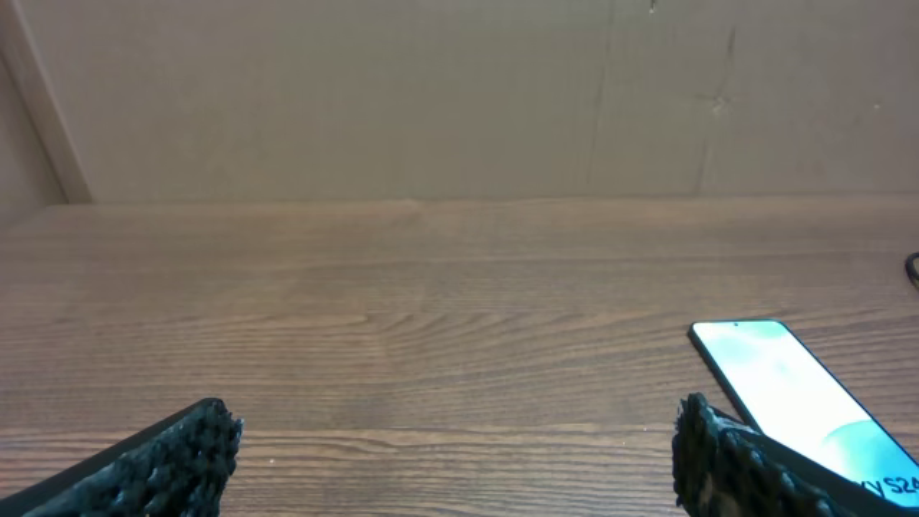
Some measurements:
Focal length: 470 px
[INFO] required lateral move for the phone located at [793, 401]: right
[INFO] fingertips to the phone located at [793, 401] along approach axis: 16.1 cm
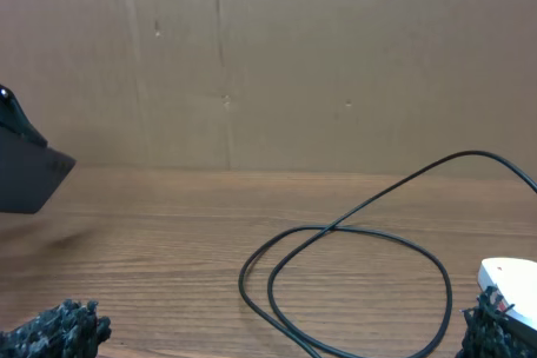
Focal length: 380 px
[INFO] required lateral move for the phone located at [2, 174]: left
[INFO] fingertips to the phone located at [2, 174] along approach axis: 22.9 cm
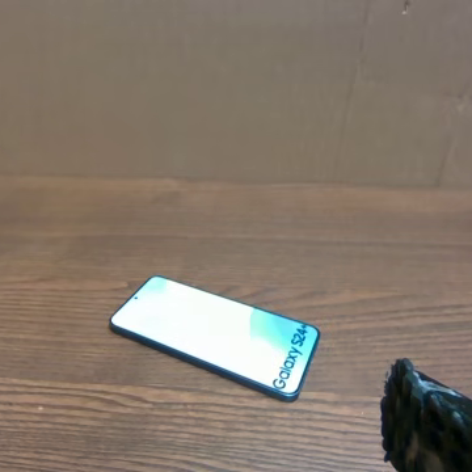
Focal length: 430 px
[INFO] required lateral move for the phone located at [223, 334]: right
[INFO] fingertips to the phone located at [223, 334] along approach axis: 19.8 cm
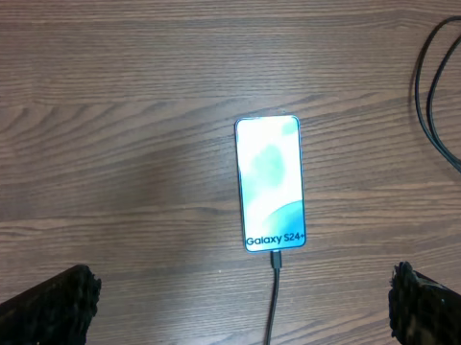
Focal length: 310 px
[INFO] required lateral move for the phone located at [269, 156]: right
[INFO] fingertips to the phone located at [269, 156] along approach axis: 26.7 cm
